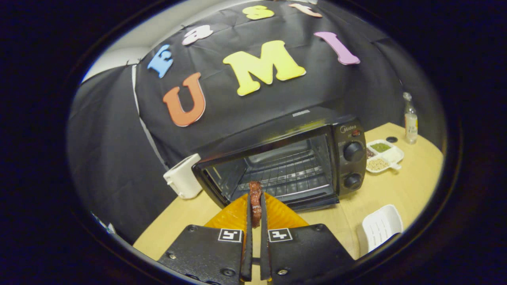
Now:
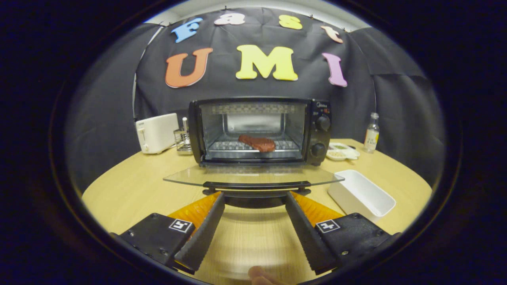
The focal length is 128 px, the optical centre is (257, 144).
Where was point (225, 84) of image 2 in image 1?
[231, 106]
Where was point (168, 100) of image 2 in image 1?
[185, 140]
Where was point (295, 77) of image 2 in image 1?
[303, 71]
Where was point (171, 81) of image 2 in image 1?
[179, 121]
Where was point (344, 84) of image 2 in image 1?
[356, 60]
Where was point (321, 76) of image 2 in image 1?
[329, 59]
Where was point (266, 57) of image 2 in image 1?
[260, 60]
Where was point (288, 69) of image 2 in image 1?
[290, 63]
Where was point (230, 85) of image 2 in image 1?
[237, 106]
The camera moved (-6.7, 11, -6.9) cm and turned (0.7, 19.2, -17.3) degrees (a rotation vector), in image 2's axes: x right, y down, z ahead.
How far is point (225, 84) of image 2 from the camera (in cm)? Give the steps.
In image 1: (231, 106)
Lens distortion: too large to triangulate
Estimated depth ≈ 59.5 cm
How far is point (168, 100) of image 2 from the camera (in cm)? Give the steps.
In image 1: (185, 140)
Lens distortion: too large to triangulate
Estimated depth ≈ 58.1 cm
